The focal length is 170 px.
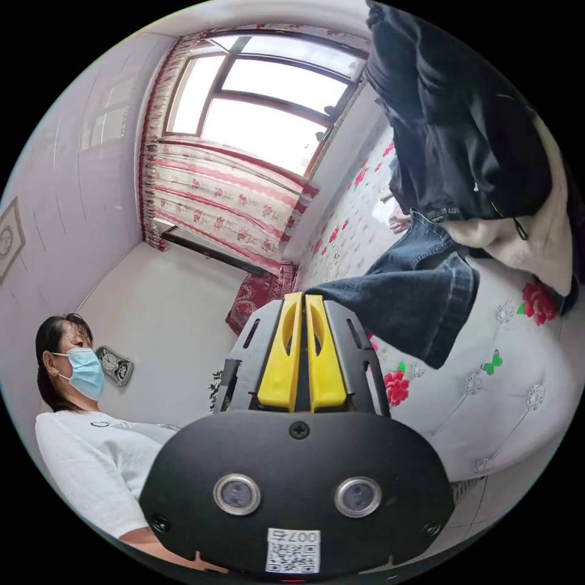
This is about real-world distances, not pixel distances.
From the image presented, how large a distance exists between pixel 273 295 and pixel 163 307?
1.754 metres

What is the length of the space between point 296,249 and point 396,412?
2.421 meters

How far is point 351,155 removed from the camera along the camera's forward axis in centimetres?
147.0

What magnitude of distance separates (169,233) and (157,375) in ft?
6.970

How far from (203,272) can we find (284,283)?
5.086ft

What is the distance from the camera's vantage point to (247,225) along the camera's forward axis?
2.268 meters

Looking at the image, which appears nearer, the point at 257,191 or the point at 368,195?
the point at 368,195

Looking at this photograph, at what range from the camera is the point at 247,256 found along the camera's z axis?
2.537m

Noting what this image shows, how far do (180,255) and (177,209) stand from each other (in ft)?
3.169

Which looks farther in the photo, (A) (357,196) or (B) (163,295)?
(B) (163,295)

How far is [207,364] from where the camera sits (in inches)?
78.87

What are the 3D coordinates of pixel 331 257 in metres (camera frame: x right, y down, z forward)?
(0.333, -0.326, 1.311)

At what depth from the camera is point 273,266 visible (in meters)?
2.547

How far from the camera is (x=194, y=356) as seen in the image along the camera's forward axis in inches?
78.92

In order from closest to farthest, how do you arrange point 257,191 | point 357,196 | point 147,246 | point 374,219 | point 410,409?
point 410,409 < point 374,219 < point 357,196 < point 257,191 < point 147,246

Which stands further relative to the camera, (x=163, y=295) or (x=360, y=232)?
(x=163, y=295)

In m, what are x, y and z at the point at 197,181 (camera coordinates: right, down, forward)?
(-1.275, -1.612, 1.840)

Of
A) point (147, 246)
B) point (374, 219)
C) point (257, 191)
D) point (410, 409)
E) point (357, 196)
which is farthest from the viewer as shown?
point (147, 246)

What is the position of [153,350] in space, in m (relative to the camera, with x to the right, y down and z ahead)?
(-1.884, 0.707, 1.851)

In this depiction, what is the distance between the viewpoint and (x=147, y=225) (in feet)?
8.028

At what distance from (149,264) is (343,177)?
3.493 metres

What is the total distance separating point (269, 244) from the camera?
2455mm

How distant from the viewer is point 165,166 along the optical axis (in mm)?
1635
